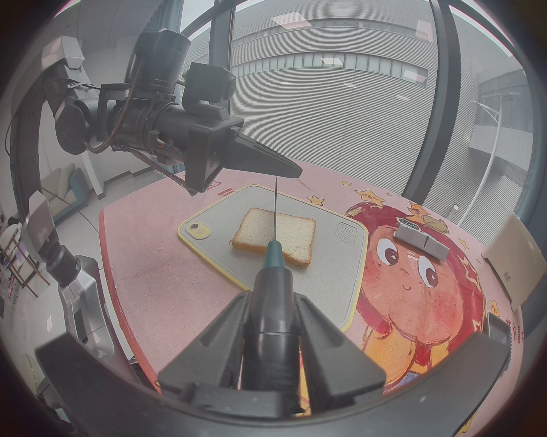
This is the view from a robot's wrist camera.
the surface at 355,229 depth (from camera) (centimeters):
23.3
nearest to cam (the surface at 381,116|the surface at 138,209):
surface at 138,209
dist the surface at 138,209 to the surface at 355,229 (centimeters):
42.1
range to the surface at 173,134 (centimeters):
9.7
